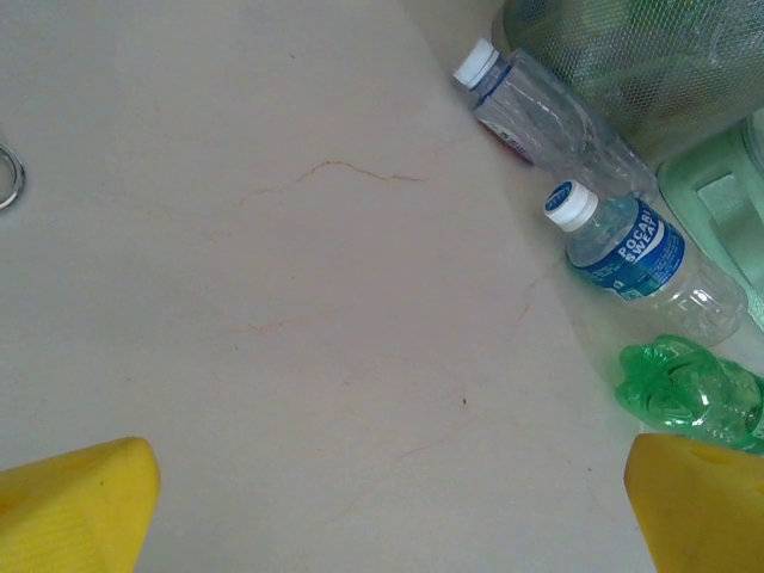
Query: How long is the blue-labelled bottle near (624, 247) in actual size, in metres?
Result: 0.159 metres
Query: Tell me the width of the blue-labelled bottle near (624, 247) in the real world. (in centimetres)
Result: 5.7 centimetres
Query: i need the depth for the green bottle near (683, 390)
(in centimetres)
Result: 27.6 centimetres
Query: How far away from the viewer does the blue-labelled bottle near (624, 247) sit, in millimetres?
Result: 303 millimetres
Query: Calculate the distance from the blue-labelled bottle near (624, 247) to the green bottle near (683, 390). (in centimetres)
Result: 9.4 centimetres
